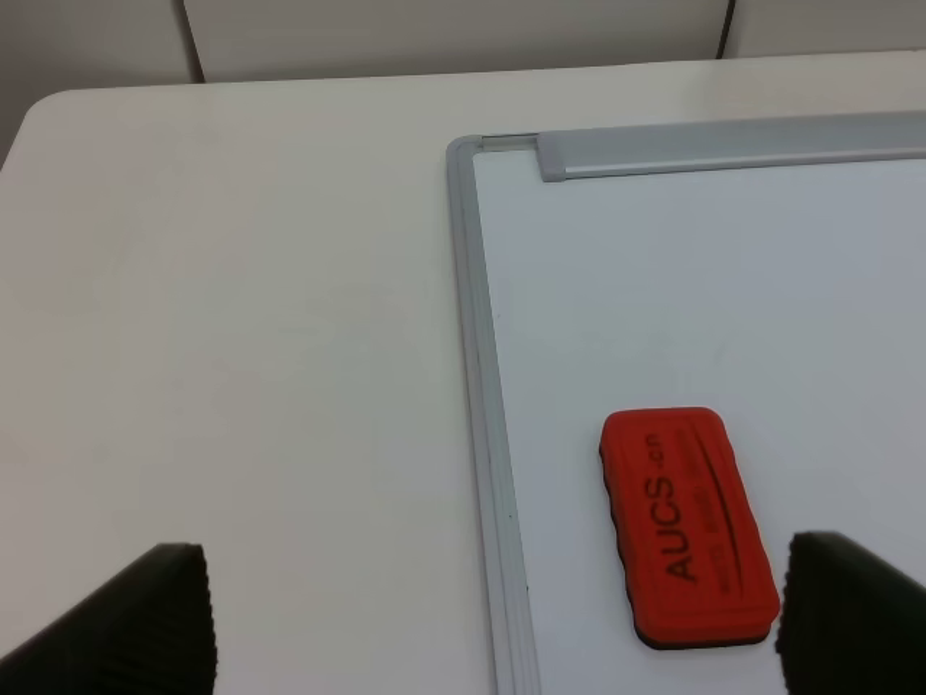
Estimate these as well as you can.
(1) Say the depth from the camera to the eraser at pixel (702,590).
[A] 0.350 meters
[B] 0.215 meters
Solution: A
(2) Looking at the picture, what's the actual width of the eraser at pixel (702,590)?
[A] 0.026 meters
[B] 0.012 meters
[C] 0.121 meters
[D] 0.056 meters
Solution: D
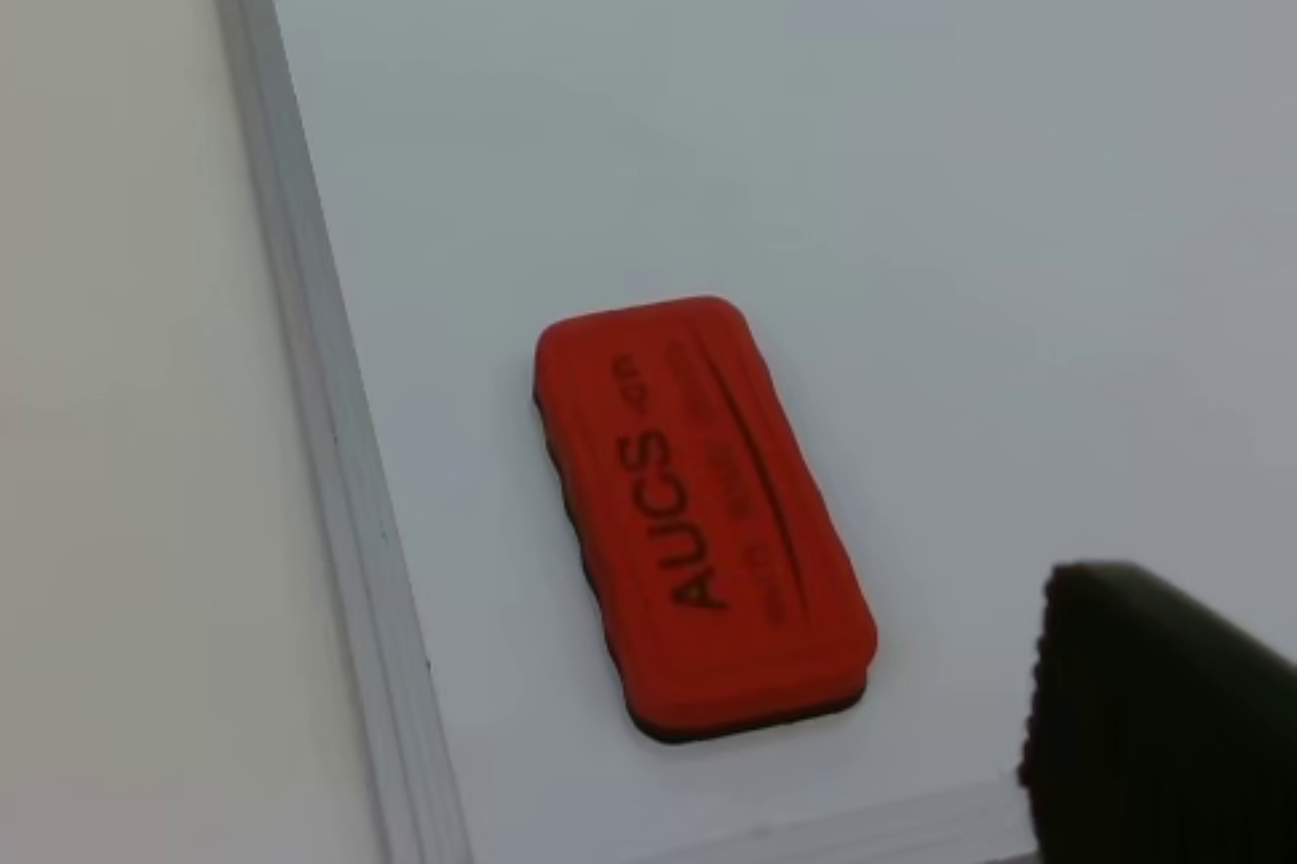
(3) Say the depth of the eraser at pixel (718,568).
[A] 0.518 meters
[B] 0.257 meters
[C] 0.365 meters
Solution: C
